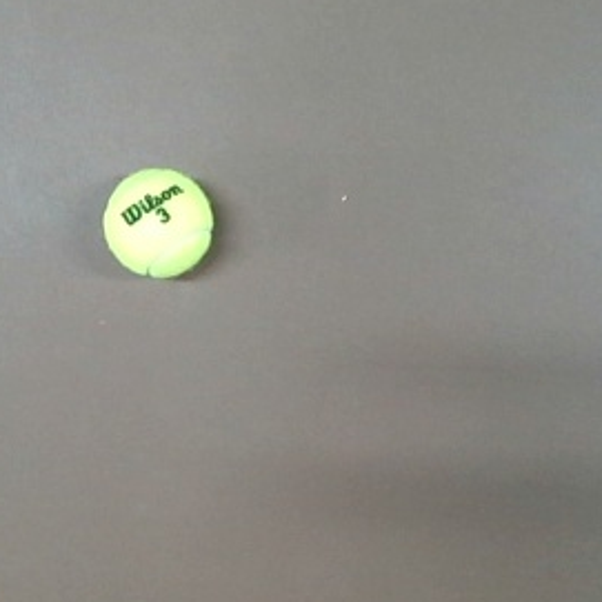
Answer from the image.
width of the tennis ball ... 2.7 inches.
